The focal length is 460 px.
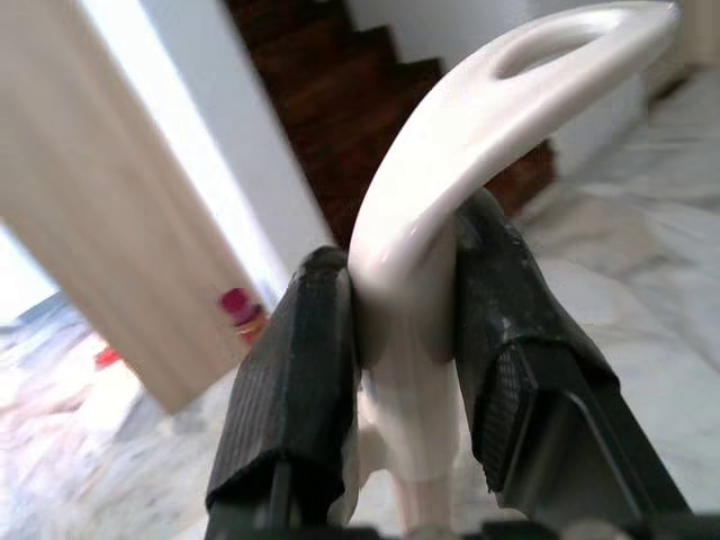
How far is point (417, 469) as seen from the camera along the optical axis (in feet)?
0.362

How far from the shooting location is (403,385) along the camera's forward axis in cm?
8.8

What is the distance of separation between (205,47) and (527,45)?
0.974m

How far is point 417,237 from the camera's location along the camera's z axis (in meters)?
0.066

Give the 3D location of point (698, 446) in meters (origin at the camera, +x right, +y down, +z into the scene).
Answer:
(0.613, 0.327, 0.831)

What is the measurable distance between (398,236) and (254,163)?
976 mm

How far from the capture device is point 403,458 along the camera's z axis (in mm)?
107

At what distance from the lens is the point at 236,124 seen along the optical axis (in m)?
0.952

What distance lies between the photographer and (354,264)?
0.078 meters

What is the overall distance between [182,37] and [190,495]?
1.098 metres

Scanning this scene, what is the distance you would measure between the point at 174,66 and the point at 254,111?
0.169 metres

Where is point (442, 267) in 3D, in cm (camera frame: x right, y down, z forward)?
(1.3, 0.0, 7.0)

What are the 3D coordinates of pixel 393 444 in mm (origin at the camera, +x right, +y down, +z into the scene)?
(7, 40, 103)

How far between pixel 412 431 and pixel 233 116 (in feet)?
3.131

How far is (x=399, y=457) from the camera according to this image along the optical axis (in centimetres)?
10.7

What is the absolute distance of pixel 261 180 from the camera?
100.7 centimetres

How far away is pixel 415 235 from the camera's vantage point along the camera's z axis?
0.215 ft
